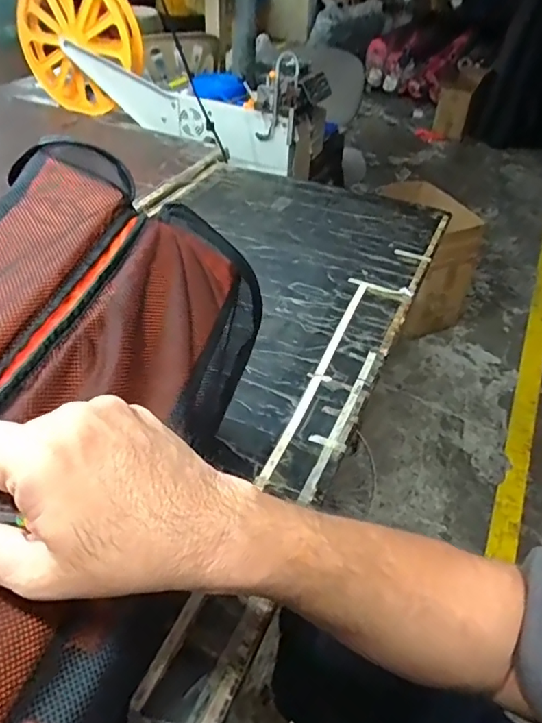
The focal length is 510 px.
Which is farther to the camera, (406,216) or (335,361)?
(406,216)

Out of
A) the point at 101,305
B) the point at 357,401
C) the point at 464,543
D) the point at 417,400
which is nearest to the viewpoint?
the point at 101,305

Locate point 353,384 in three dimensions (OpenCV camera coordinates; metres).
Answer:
(0.123, 0.033, 0.761)

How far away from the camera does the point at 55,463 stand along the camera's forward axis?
0.221 meters

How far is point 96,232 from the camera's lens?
0.426 m

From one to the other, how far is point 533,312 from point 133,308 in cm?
216.2

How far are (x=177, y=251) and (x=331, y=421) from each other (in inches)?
13.38

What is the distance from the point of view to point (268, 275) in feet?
3.180

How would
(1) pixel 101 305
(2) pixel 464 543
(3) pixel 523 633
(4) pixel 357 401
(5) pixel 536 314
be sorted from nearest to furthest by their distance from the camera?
(3) pixel 523 633, (1) pixel 101 305, (4) pixel 357 401, (2) pixel 464 543, (5) pixel 536 314

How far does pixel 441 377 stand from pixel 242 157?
1.033 m

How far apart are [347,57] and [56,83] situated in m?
1.559

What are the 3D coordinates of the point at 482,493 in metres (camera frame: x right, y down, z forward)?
(0.618, 0.387, 1.493)

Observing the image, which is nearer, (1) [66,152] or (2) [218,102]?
(1) [66,152]

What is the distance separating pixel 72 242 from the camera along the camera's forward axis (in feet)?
1.357

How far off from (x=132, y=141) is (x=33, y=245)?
3.398 feet

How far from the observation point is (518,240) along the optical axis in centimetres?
257.7

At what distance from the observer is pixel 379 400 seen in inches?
68.10

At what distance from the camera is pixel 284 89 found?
4.421 ft

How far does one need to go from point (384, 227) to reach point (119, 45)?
99.0 centimetres

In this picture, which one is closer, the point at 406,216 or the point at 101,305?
the point at 101,305

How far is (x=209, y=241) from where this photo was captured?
1.769ft

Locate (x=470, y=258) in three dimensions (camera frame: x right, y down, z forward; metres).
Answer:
(0.756, -0.392, 1.916)

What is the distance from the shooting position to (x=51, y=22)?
1528mm
